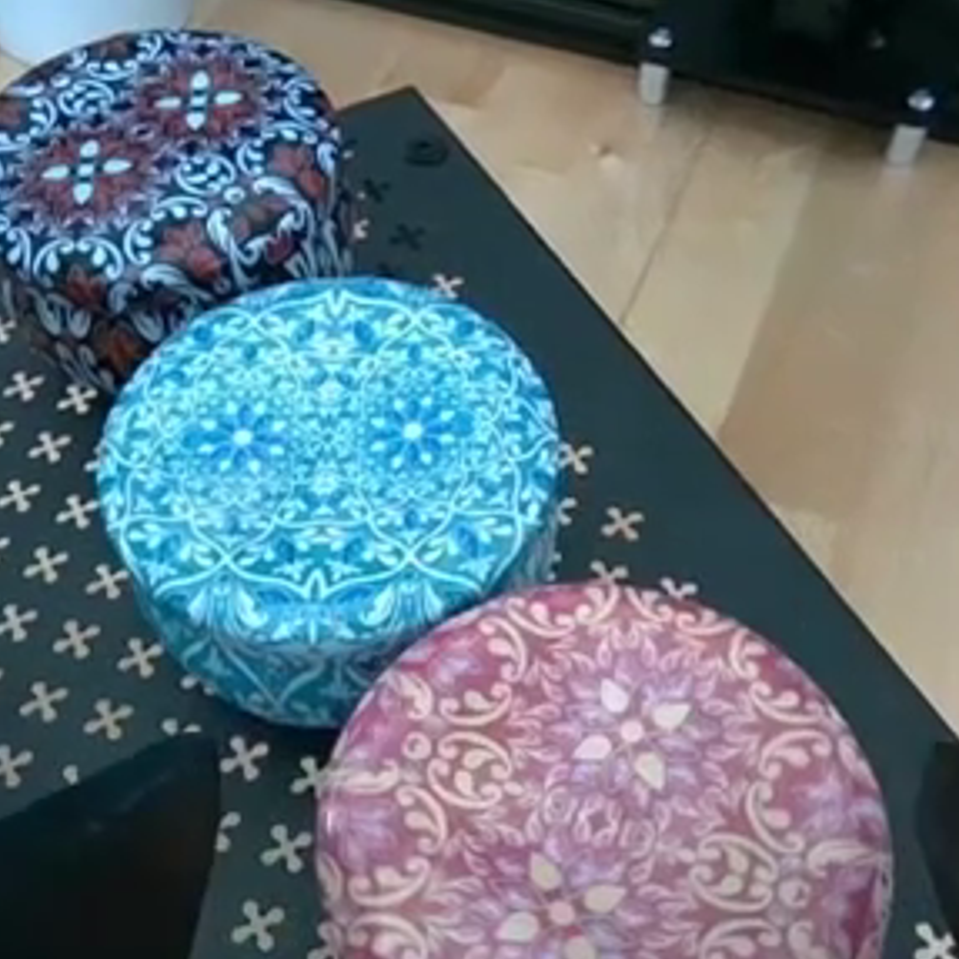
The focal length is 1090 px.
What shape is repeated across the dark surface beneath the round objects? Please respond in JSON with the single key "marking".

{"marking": "cross"}

For a 1.4 inches opening, is the blue tin @ <329, 479> narrow enough? (Y/N)

N.

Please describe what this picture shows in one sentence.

Three round, ornately patterned tins stand in a diagonal row on a dark surface marked with light crosses, with a pale wooden surface beyond.

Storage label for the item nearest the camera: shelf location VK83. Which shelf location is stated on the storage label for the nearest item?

Shelf location VK83

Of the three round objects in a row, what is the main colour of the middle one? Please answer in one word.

Blue

